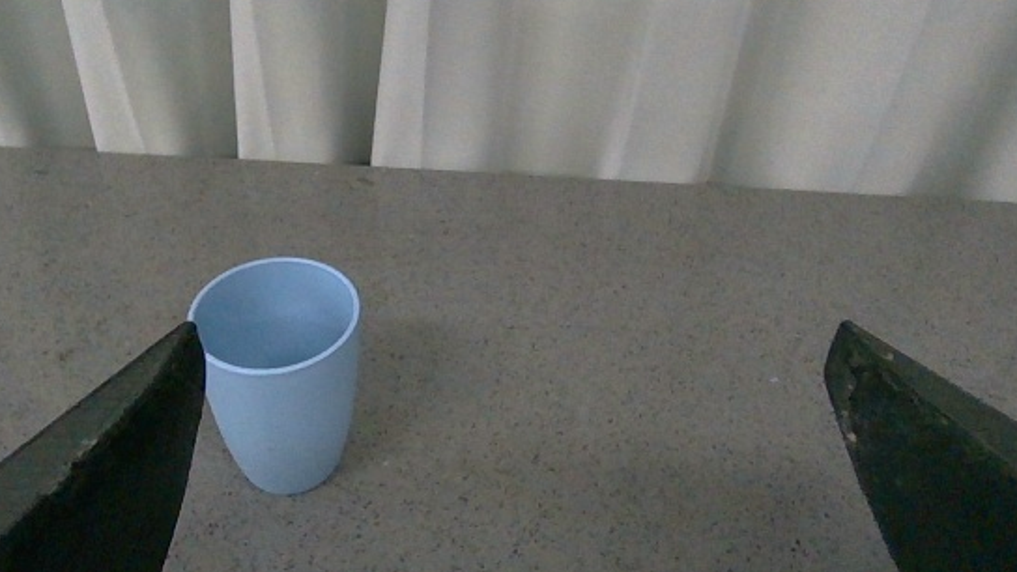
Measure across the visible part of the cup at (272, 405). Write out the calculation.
Real size ≈ 11.6 cm
Endpoints: (272, 258), (272, 492)
Size in the image = 492 − 258 = 234 px
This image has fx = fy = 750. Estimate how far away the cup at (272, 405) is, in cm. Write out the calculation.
Depth = focal length × real size ÷ size in the image = 750 × 11.6 ÷ 234 = 37.2 cm
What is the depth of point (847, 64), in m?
0.573
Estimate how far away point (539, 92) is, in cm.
63.4
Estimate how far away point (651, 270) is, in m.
0.547
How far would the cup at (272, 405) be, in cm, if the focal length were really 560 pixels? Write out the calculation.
Depth = focal length × real size ÷ size in the image = 560 × 11.6 ÷ 234 = 27.8 cm
